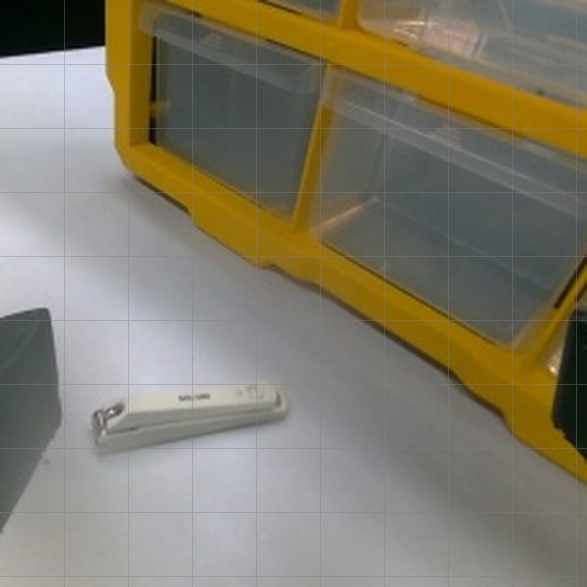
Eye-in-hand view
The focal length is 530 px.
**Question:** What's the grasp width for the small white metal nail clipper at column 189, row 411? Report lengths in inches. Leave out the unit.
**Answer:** 0.7

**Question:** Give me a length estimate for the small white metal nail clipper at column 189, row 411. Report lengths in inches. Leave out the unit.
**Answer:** 2.7

